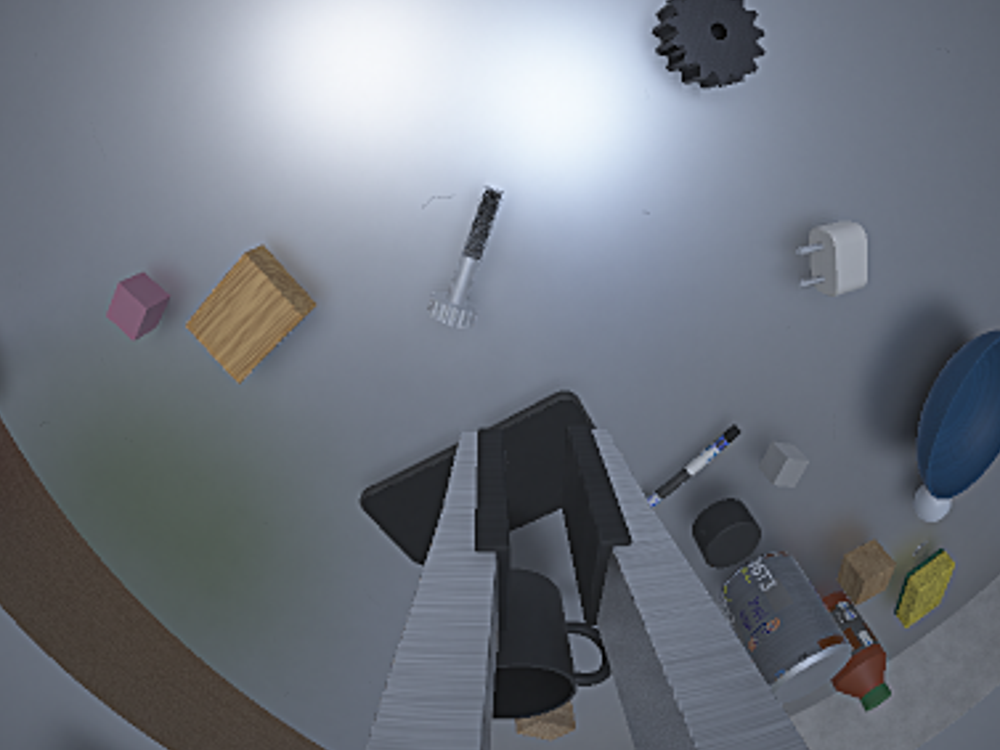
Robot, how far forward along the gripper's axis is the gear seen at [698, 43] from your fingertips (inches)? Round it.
Measured along the approach axis, the fingertips are short of the gear seen at [698, 43] by 5 inches.
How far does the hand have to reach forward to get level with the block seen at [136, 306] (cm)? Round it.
Along where the gripper points, the separation between its tips and the block seen at [136, 306] is 11 centimeters.
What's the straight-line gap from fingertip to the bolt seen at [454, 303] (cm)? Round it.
From the end effector fingertips to the bolt seen at [454, 303] it is 12 centimeters.
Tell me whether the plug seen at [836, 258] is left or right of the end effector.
Relative to the gripper, the plug seen at [836, 258] is on the right.
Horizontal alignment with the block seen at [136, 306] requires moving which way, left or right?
The side of the gripper that the block seen at [136, 306] is on is the left.
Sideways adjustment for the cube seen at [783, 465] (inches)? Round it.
The left-right offset of the cube seen at [783, 465] with respect to the end effector is 7 inches to the right.
